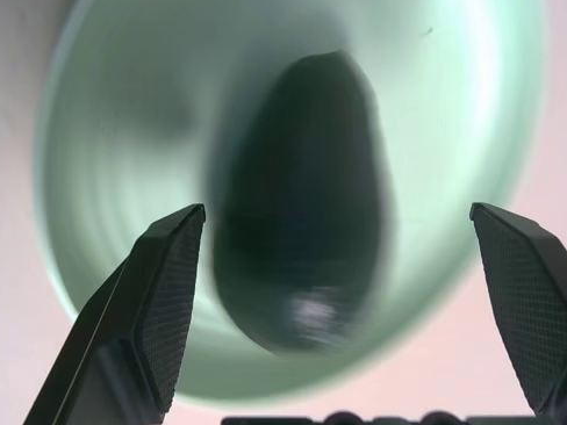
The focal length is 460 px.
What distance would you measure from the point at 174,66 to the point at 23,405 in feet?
0.406

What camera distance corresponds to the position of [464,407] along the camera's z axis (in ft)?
1.028

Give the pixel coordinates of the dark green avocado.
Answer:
[301,216]

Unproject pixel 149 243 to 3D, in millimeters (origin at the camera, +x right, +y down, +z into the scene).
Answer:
(-29, 7, 102)

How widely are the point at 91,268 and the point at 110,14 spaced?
7.7cm

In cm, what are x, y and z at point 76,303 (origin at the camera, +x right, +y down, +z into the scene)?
(-6.6, 2.9, 14.9)

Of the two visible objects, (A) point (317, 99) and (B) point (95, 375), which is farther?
(A) point (317, 99)

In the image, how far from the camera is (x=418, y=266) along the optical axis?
0.210m

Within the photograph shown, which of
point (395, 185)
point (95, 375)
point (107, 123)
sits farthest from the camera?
point (395, 185)

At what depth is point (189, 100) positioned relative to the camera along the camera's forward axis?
140 millimetres

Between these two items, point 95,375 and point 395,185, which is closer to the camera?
point 95,375

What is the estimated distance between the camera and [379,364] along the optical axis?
0.244m

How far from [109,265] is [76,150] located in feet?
0.129

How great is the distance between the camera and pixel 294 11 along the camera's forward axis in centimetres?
13.8

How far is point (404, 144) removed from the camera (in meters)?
0.180

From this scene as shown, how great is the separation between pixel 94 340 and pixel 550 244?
0.091 meters

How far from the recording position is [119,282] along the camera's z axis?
91 mm

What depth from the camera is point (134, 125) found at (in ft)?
0.444
